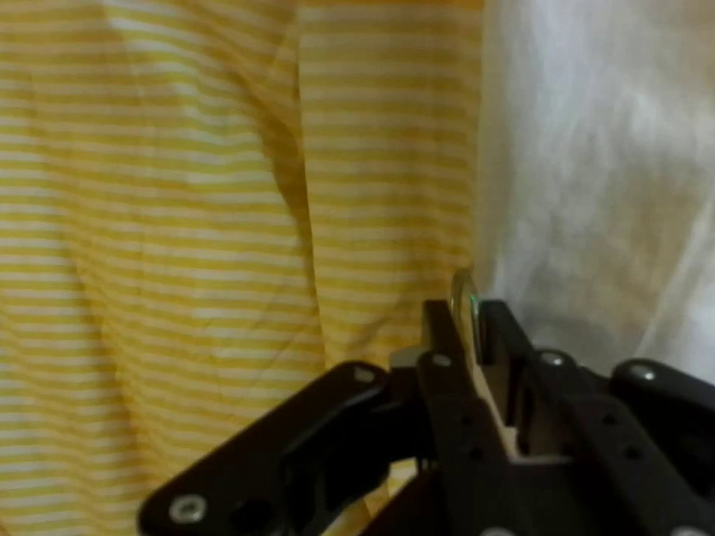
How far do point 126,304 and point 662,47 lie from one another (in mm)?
218

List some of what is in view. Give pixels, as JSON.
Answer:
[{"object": "coat hanger", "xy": [462, 278]}]

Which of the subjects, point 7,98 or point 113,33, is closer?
point 113,33

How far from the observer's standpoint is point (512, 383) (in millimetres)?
135

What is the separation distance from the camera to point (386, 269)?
7.80 inches

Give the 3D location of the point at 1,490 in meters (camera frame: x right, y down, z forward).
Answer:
(-0.172, 0.108, 0.268)

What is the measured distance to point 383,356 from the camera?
20.6 centimetres

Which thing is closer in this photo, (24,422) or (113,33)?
(113,33)

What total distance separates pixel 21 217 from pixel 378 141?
0.182 m

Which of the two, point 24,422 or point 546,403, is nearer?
point 546,403

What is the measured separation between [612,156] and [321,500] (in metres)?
0.105

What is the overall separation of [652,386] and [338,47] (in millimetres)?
134

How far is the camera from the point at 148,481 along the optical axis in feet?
0.878

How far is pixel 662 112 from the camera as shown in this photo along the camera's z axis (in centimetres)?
12.8

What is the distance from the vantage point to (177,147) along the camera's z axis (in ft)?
0.694

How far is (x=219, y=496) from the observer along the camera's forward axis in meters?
0.086

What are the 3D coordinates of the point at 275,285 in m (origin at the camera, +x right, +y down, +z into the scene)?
(-0.033, 0.007, 0.218)

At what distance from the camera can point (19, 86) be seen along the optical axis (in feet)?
0.809
